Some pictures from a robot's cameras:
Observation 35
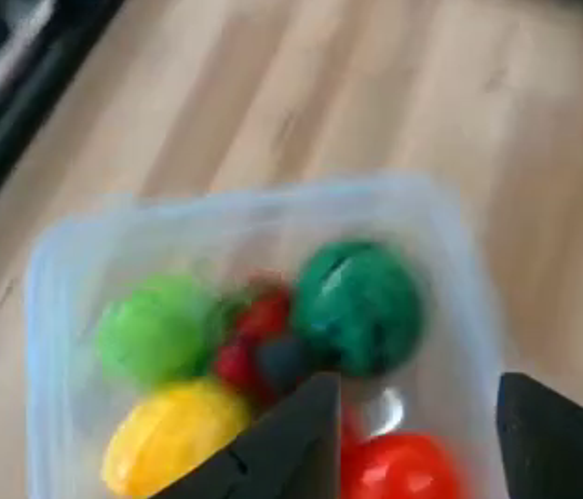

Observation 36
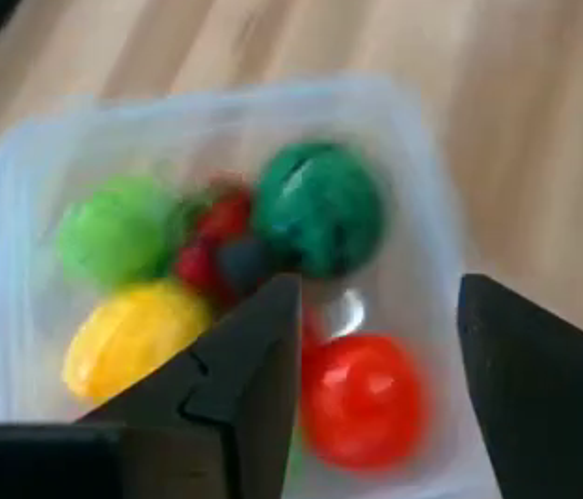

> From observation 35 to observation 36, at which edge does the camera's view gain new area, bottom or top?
Bottom
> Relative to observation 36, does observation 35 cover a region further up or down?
Up
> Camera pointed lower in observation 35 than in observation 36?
No
